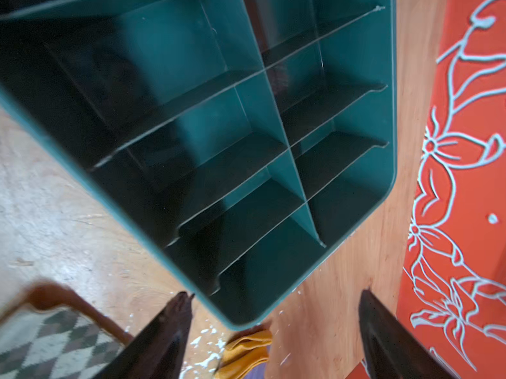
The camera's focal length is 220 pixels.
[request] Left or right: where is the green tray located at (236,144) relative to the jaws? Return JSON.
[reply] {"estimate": "left"}
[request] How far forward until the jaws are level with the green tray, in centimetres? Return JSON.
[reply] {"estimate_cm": 15.0}
